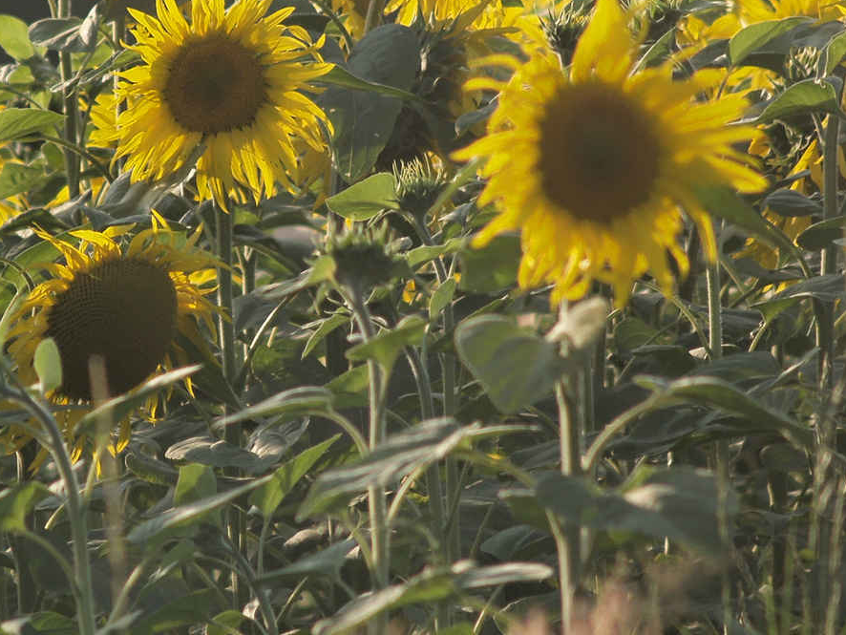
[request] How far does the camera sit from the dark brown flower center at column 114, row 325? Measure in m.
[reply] 1.84 meters.
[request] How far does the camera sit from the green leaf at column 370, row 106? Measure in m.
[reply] 1.79 meters.
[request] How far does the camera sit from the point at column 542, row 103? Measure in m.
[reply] 1.41 meters.
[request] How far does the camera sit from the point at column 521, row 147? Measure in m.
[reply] 1.40 meters.
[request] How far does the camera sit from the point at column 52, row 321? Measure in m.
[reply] 1.85 meters.
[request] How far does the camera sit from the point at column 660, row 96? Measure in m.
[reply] 1.41 meters.
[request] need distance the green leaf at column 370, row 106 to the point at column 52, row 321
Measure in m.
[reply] 0.40 meters.
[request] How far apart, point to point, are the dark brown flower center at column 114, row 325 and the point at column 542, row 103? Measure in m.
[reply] 0.64 meters.
